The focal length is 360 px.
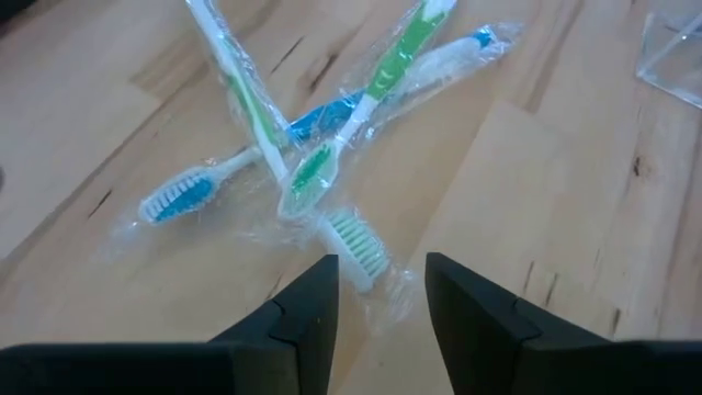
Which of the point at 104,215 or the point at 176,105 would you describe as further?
the point at 176,105

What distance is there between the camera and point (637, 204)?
6.23 inches

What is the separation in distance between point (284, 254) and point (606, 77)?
7.39 inches

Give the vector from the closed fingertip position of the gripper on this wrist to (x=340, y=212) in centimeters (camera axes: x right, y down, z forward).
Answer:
(-1.5, -1.5, 2.9)

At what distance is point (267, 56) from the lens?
17.6 centimetres

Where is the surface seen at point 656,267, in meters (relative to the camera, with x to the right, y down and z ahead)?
(0.127, 0.028, 0.148)

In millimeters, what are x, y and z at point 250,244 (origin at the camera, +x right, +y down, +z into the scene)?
(-41, 17, 141)

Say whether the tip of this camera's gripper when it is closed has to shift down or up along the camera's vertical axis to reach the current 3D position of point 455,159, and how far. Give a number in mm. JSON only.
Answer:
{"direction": "up", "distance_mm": 38}

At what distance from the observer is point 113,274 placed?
133 mm

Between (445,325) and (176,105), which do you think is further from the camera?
(176,105)

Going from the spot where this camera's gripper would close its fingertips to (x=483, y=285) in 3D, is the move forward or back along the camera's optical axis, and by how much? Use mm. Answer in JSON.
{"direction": "back", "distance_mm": 28}

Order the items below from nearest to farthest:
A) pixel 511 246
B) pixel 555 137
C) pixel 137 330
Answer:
1. pixel 137 330
2. pixel 511 246
3. pixel 555 137

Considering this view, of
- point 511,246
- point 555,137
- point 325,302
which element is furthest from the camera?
point 555,137

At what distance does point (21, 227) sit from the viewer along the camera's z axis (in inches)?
5.40

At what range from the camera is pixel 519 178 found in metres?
0.16

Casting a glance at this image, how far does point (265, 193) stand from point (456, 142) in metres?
0.09

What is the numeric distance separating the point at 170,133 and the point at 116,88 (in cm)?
3.8

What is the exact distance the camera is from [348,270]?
0.431ft

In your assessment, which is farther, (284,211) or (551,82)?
(551,82)

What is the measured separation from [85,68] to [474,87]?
0.619ft

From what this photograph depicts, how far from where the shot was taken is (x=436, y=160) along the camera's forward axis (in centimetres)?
16.0

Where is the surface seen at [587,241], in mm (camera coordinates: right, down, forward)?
(100, 17, 150)

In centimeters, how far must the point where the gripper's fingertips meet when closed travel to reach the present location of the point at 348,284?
3.3

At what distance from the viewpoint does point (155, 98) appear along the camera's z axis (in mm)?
163

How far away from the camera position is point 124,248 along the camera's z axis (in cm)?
13.7

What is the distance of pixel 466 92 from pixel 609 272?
10.2 cm

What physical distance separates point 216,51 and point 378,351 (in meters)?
0.14
